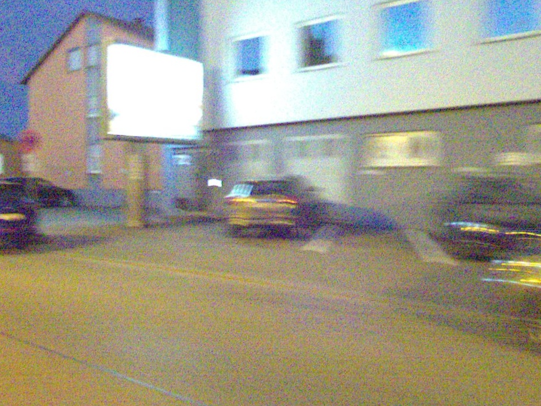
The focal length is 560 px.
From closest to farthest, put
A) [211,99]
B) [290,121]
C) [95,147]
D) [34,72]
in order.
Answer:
[290,121] → [211,99] → [95,147] → [34,72]

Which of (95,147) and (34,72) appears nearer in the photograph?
(95,147)

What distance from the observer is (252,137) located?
18.6 m

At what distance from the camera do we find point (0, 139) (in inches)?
1677

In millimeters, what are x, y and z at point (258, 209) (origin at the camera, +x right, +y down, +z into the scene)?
(-304, 136, 13009)

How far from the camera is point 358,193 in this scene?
16.4 m

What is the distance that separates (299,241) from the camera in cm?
1272

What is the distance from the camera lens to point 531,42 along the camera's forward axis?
13.3 meters

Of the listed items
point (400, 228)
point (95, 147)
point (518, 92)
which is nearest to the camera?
point (518, 92)

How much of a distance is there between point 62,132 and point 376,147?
22292 millimetres

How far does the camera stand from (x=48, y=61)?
108ft

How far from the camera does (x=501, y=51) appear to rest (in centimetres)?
1367

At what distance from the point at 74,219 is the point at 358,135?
10769mm

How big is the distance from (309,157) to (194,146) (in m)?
5.19

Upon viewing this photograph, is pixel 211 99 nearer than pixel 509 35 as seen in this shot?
No

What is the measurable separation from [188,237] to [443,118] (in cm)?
724

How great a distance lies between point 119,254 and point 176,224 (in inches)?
216

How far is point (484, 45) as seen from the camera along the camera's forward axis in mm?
13897

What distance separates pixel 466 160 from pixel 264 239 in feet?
18.2

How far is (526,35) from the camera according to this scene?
13.3 meters

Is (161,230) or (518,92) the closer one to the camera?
(518,92)

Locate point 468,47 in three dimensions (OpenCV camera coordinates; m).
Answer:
(4.90, -3.75, 14.13)

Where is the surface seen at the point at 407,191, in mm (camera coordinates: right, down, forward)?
(3670, -305, 15471)
